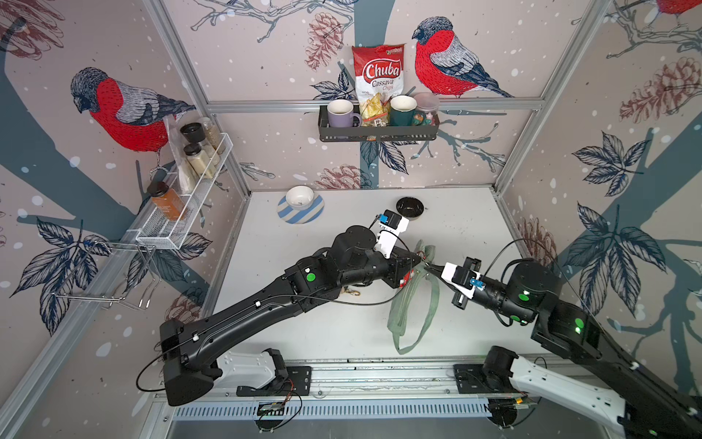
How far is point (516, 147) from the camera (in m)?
1.095
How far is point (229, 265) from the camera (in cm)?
99.3
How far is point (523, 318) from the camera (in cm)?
47.1
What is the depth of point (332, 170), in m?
1.216
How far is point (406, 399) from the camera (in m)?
0.731
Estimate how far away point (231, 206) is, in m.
1.186
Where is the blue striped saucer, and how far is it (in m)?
(289, 214), 1.140 m
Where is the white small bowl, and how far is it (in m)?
(300, 197), 1.161 m
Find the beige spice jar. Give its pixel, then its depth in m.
(199, 160), 0.772 m
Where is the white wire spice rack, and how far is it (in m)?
(200, 169), 0.787 m
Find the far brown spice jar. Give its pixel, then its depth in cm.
(217, 139), 88.0 cm
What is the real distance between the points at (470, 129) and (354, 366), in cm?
96.7
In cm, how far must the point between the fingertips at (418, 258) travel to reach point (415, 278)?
5.9
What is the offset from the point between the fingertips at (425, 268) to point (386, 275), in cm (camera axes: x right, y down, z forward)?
-9.0, 0.6, -4.0
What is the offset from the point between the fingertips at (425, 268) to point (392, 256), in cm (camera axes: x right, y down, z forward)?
-7.9, -3.5, -5.9
